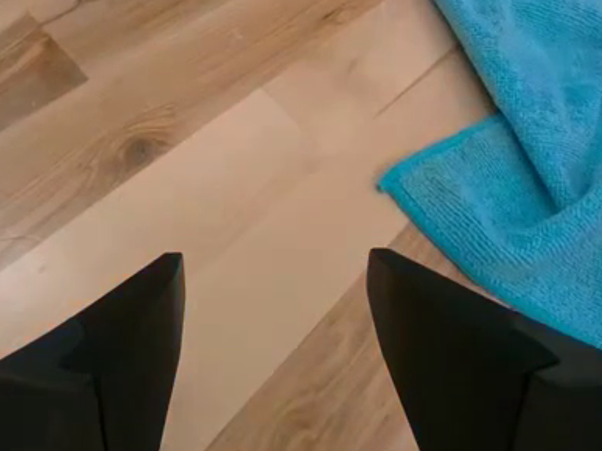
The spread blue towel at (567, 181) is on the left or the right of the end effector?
Right
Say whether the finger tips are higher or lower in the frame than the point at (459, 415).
Higher
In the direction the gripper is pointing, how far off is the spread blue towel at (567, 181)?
122 mm
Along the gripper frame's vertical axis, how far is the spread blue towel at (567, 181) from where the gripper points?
Down 22 mm
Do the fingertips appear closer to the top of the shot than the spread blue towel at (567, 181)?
No
